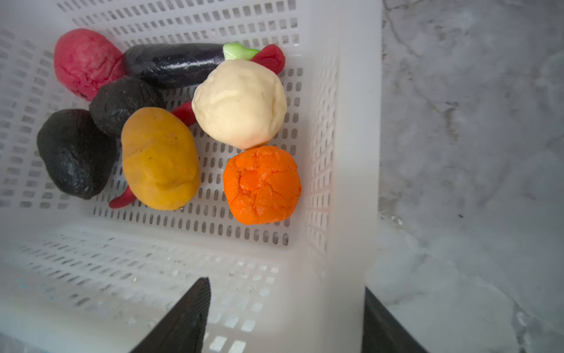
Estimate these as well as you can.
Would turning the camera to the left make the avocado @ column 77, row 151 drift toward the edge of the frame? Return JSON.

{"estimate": "no"}

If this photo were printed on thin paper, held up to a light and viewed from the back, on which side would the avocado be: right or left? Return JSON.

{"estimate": "right"}

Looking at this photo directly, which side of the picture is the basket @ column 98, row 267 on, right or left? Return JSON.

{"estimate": "left"}

